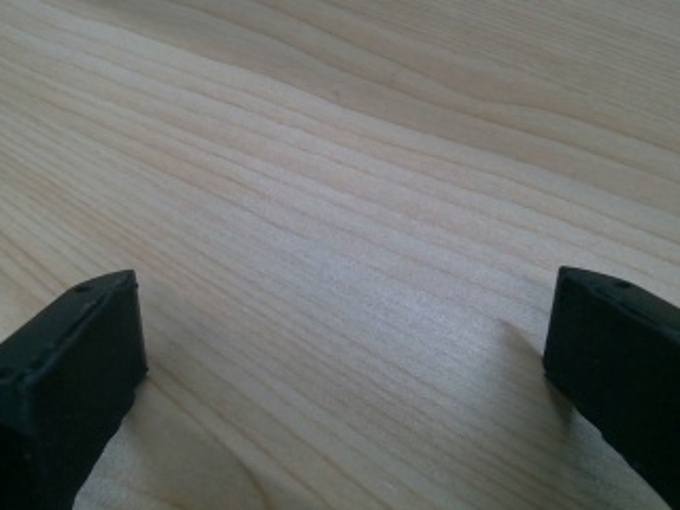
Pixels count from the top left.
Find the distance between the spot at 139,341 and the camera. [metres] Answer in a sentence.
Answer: The spot at 139,341 appears at a camera distance of 0.080 metres.
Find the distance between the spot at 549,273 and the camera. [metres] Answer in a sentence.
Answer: The spot at 549,273 appears at a camera distance of 0.115 metres.
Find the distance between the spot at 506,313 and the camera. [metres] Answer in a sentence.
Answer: The spot at 506,313 appears at a camera distance of 0.109 metres.
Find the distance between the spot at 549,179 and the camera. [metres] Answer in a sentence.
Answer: The spot at 549,179 appears at a camera distance of 0.128 metres.
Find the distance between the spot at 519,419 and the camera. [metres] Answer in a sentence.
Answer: The spot at 519,419 appears at a camera distance of 0.098 metres.
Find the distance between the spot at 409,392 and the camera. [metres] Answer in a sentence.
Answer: The spot at 409,392 appears at a camera distance of 0.099 metres.
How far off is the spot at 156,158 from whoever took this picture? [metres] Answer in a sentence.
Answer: Looking through the camera, the spot at 156,158 is about 0.123 metres away.
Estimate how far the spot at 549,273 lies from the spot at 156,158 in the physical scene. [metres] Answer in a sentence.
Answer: The vector from the spot at 156,158 to the spot at 549,273 has a length of 0.105 metres.
